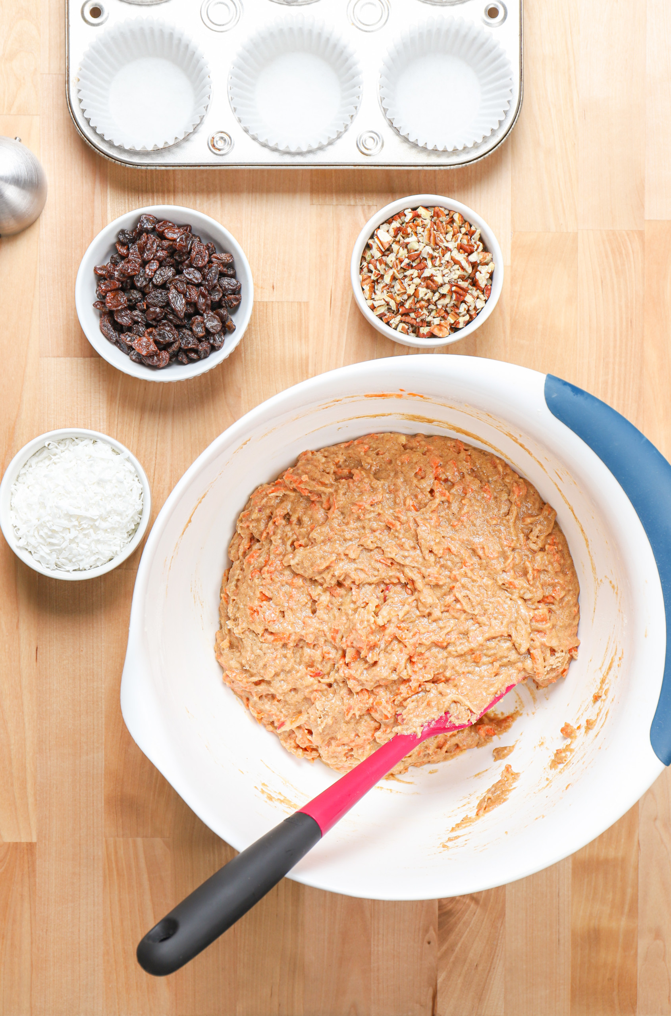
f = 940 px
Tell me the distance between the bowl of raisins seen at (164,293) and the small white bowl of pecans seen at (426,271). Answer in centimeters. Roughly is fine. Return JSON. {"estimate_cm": 14}
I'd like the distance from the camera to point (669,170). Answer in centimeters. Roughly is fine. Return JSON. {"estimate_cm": 54}
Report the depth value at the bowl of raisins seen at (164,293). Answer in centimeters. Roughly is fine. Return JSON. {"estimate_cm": 51}
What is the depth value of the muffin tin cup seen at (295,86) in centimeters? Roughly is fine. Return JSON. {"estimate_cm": 53}
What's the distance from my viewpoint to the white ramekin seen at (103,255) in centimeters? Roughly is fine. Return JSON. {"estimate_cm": 51}
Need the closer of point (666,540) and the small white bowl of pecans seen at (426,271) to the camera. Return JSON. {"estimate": "point (666,540)"}
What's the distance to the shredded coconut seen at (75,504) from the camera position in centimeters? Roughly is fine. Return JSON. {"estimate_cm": 50}
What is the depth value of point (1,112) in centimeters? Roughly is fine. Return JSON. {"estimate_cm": 53}
